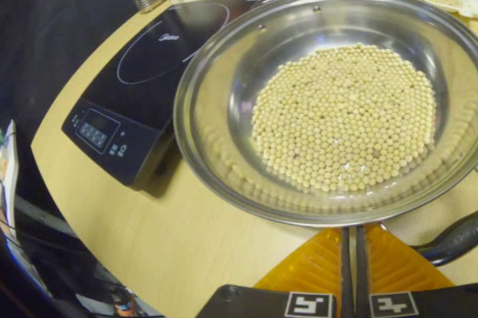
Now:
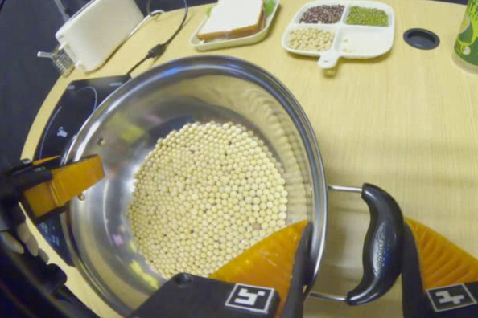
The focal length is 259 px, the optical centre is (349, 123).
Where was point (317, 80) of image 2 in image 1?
hidden
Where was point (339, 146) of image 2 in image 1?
out of view
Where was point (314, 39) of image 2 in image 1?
[445, 0]
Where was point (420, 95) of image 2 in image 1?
out of view
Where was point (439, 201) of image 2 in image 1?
out of view
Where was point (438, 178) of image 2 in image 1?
out of view
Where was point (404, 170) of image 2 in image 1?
out of view
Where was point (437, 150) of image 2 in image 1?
out of view
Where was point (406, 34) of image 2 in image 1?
out of view
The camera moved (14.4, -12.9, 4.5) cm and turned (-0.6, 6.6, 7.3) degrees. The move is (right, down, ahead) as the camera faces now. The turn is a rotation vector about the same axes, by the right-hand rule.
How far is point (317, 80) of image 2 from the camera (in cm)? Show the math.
Same point in image 1: hidden, so can't triangulate
Depth ~ 32.9 cm
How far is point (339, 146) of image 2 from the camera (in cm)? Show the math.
Same point in image 1: out of view, so can't triangulate
Depth ~ 27.3 cm
